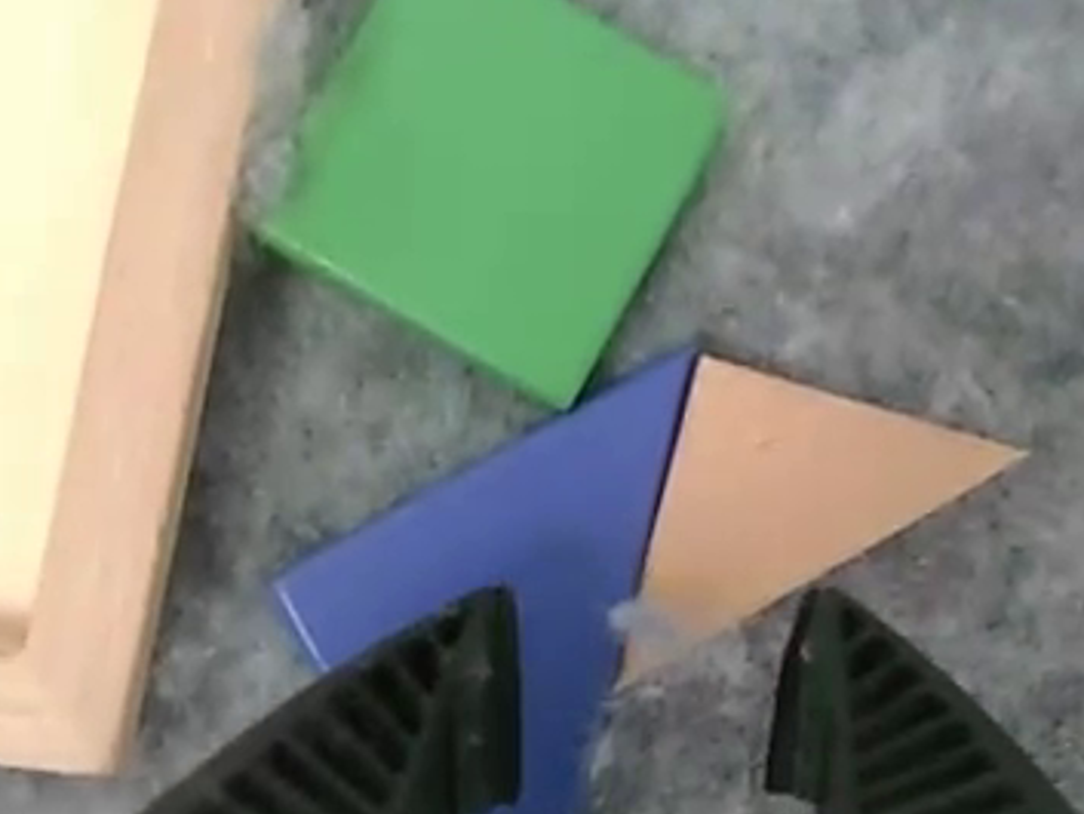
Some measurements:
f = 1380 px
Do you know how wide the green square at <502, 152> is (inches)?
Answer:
About 1.4 in.
